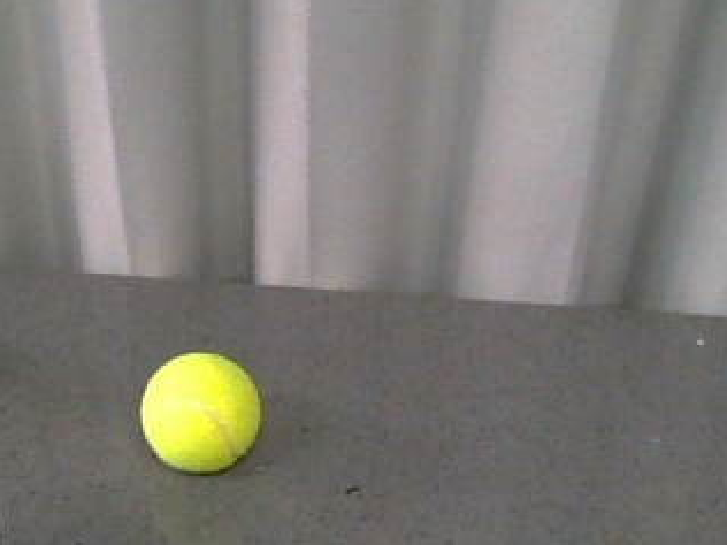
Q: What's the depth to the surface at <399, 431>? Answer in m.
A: 0.566 meters
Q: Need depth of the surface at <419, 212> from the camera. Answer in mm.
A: 706 millimeters
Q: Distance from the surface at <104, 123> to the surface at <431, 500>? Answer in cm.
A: 36.1 centimeters
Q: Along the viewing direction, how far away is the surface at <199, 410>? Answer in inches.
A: 19.4 inches
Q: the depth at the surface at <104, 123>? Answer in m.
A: 0.662 meters
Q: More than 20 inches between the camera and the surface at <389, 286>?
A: yes
